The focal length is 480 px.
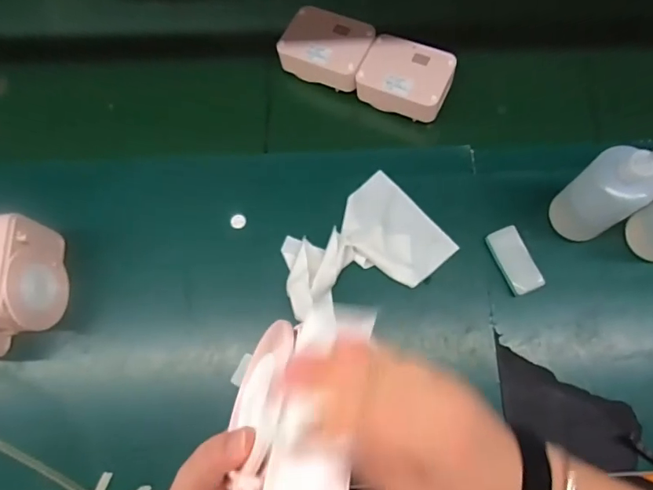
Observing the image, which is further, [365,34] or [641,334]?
[365,34]

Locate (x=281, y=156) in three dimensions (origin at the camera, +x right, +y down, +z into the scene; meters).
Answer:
(-0.065, -0.129, 0.703)

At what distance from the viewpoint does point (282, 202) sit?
0.68 meters

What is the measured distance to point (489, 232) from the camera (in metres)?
0.64

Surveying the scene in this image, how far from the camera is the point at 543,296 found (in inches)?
24.17

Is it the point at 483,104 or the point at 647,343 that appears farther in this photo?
the point at 483,104

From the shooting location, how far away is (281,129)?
2.339 ft

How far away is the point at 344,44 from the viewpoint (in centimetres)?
69.6

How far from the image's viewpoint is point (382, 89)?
67.4cm

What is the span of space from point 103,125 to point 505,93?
1.953 ft

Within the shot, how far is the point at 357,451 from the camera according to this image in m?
0.24

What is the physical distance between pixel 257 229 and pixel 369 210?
0.16 meters

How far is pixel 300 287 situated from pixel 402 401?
1.229 feet

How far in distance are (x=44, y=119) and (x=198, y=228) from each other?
11.71 inches

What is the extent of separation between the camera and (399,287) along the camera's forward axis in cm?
62.8

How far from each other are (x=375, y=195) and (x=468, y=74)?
250mm

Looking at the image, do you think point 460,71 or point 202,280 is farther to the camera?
point 460,71

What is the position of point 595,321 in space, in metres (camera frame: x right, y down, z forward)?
(0.349, 0.099, 0.597)

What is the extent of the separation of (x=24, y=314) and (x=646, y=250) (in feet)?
2.53

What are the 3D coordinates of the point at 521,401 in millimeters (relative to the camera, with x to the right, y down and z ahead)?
(242, 194, 577)

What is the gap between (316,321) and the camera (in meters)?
0.28
